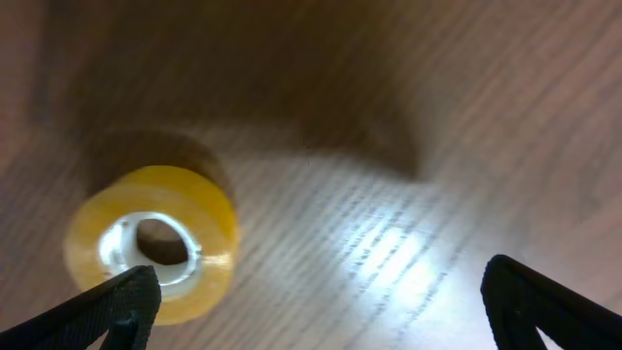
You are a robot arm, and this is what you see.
From the camera's viewpoint, the closer of the spot at pixel 514,203 and the spot at pixel 181,70 is the spot at pixel 181,70.
The direct distance between the spot at pixel 514,203 and the spot at pixel 275,115 works out to 10.2 cm.
Along the camera's viewing axis, the spot at pixel 32,118 is 10.7 cm out.
The range from the camera to the spot at pixel 192,291 is 11.1 cm.
The vector from the spot at pixel 181,70 to the spot at pixel 192,291 has a length of 7.6 cm.
The spot at pixel 275,115 lies at roughly 11.1 cm from the camera.
Taking depth into account, the spot at pixel 508,226 and the spot at pixel 431,144 are 5.2 cm apart.
